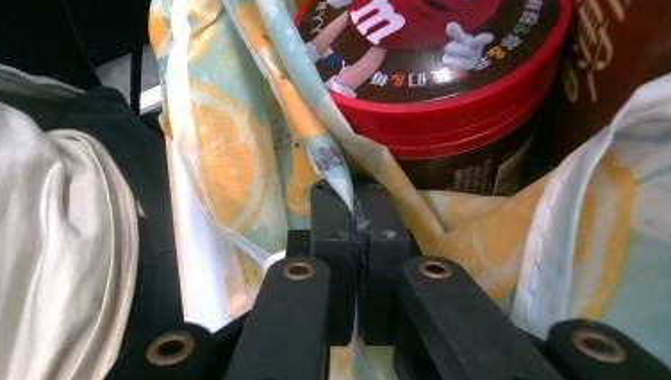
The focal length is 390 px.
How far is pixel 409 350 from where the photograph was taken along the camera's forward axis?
0.07 metres

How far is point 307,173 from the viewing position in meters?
0.11

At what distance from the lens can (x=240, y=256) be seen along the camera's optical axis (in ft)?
0.41

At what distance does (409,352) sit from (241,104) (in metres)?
0.09

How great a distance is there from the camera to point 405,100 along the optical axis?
8.0cm

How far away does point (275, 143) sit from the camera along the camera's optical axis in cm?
12.9

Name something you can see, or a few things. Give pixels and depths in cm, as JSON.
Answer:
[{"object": "fabric hem", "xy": [320, 145], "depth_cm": 8.2}]

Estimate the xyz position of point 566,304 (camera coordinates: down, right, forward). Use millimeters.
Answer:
(21, 42, 72)

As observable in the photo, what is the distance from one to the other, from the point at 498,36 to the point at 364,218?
0.05 metres

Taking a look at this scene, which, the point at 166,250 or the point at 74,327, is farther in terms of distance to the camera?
the point at 166,250

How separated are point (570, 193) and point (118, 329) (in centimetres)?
20.8

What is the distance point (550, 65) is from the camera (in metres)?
0.08

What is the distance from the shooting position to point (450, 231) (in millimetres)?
89

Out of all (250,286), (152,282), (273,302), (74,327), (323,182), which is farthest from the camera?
(152,282)

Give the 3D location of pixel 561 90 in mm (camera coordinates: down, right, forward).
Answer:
(-25, 56, 98)

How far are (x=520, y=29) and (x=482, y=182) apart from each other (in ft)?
0.11

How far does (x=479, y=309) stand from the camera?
6.2 cm

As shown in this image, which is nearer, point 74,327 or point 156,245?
point 74,327
